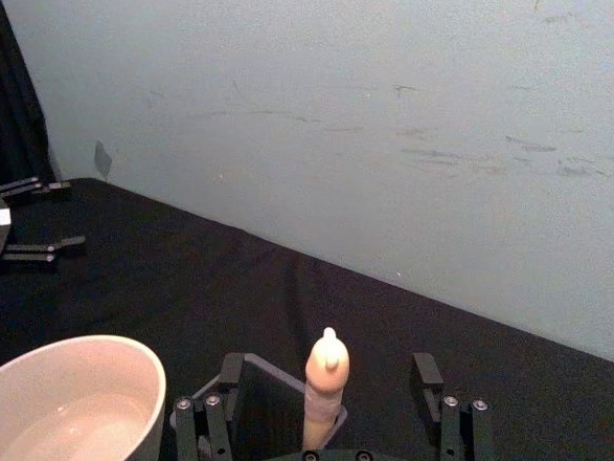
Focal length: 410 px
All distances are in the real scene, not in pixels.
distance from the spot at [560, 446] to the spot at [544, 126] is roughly twenty-five centimetres
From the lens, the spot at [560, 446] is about thirty centimetres away.
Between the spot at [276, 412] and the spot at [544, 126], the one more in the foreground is the spot at [276, 412].
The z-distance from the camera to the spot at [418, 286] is forty-seven centimetres.
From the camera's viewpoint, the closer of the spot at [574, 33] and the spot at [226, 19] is the spot at [574, 33].
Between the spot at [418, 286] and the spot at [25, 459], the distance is thirty-nine centimetres.
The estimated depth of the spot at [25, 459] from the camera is twenty-eight centimetres.
